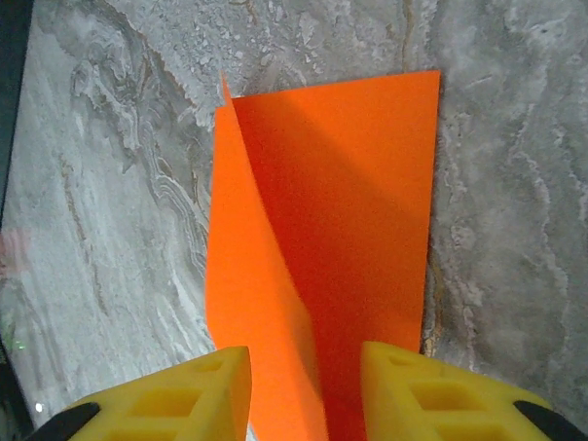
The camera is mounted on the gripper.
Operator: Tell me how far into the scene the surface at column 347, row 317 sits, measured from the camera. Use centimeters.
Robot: The surface at column 347, row 317 lies at roughly 12.2 cm from the camera.
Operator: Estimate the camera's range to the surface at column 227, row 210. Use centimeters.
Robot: In camera coordinates, the surface at column 227, row 210 has a depth of 15.9 cm.
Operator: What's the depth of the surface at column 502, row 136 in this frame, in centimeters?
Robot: The camera sees the surface at column 502, row 136 at a depth of 9.5 cm.
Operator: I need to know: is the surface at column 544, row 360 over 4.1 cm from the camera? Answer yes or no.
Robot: Yes.
